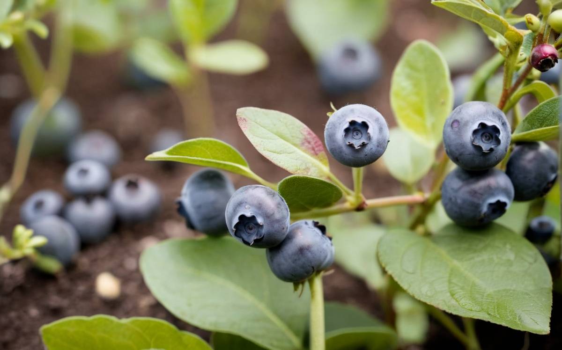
* **the green leaf at 474,274 camera depth:** 18.9 cm
* **deeper of the blueberry at 476,196 and the blueberry cluster at 89,199:** The blueberry cluster
* **the green leaf at 474,274 width, estimated:** 1.9 cm
